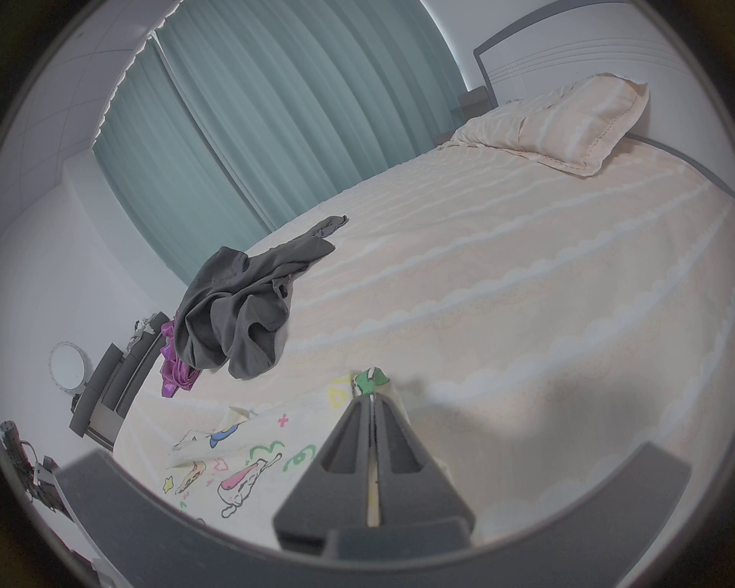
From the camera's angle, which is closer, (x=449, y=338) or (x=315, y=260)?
(x=449, y=338)

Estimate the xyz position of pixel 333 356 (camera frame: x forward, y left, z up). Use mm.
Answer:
(183, 32, -59)

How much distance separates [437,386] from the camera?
0.394 feet

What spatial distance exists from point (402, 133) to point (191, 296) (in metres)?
1.42

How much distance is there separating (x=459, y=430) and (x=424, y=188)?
1.506 ft

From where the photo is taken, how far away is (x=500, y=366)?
0.352 feet

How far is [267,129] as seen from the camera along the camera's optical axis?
1020 mm

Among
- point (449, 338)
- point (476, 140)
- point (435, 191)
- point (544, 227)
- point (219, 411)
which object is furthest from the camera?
point (476, 140)

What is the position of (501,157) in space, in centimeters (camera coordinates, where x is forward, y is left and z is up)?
(34.7, -31.1, 31.5)

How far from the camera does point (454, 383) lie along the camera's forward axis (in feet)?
0.38

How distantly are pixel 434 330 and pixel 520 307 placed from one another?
6.9 centimetres

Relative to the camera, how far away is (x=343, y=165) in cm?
121.1

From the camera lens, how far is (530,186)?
225 mm

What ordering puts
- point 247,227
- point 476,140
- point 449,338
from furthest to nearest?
point 247,227, point 476,140, point 449,338

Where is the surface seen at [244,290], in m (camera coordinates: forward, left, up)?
(0.284, 0.193, 0.006)

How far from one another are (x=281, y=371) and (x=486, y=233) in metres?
0.28

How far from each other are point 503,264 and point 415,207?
233 millimetres

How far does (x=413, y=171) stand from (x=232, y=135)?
4.579ft

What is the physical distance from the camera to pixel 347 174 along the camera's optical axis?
1250 mm

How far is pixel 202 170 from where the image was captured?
1.14m

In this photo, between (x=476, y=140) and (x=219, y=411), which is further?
(x=476, y=140)

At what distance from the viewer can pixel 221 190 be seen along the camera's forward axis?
1.27m

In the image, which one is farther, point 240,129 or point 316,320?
point 240,129
